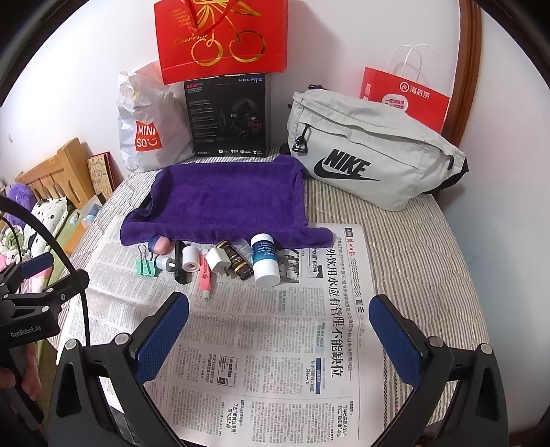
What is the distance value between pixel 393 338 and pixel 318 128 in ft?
1.399

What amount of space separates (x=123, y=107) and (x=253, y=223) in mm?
438

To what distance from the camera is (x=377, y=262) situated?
332 millimetres

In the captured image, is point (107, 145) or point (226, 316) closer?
point (226, 316)

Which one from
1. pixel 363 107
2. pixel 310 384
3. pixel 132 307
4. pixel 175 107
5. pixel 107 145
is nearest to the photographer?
pixel 310 384

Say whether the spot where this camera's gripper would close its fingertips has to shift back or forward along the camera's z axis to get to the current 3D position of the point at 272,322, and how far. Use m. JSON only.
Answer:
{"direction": "forward", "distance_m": 0.127}

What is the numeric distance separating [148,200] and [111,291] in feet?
0.691

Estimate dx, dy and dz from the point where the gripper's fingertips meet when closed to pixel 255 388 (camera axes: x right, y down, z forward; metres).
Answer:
(-0.030, 0.150, 0.076)

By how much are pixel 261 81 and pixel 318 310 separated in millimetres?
482

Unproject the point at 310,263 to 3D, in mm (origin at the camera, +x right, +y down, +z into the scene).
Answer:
(49, 48, 330)

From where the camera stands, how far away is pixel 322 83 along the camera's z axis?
0.459 metres

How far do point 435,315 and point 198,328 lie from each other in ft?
1.201

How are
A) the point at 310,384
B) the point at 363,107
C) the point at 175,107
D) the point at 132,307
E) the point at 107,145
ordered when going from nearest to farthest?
1. the point at 310,384
2. the point at 132,307
3. the point at 363,107
4. the point at 175,107
5. the point at 107,145

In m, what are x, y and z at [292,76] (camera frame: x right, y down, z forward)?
(0.034, -0.420, 0.453)

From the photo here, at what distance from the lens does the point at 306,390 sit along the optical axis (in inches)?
8.03

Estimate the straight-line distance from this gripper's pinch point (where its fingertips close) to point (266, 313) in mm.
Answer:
158

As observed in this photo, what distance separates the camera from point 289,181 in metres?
0.455

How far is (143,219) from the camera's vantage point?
0.370 meters

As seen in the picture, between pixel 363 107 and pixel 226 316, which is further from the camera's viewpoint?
pixel 363 107

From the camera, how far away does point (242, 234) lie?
0.333m

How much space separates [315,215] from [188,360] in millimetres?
331

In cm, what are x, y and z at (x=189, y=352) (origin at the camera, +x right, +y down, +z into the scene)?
(-11.7, 15.5, 22.5)

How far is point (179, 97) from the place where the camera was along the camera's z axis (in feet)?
1.514

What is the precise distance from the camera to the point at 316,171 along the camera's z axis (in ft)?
1.481

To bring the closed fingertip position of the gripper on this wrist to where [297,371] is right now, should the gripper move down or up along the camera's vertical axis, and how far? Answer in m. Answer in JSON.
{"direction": "down", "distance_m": 0.133}

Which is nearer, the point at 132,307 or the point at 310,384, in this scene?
the point at 310,384

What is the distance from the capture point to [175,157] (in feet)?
1.711
